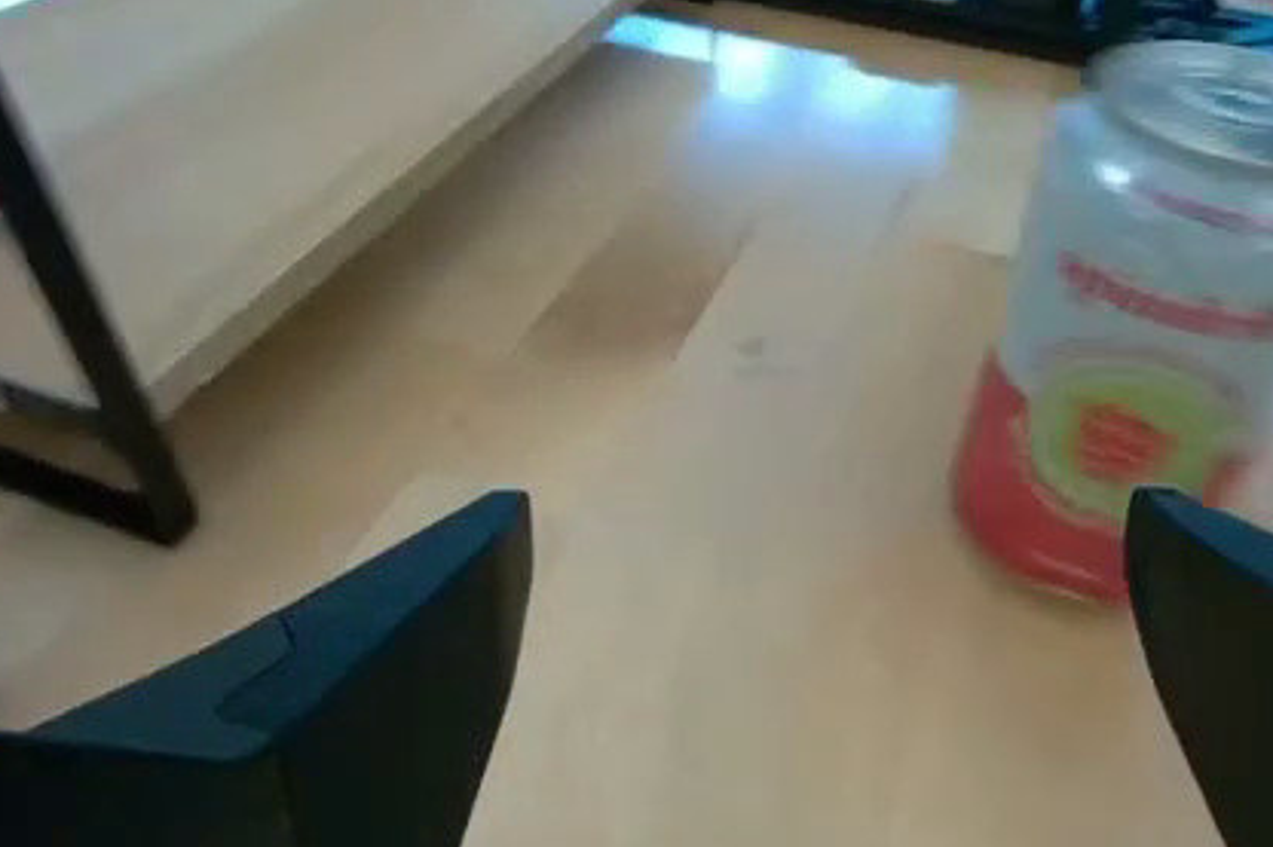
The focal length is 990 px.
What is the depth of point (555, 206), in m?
0.368
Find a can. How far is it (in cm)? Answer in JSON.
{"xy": [1191, 230], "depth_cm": 18.0}
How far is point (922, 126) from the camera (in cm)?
43.3
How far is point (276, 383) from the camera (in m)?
0.287
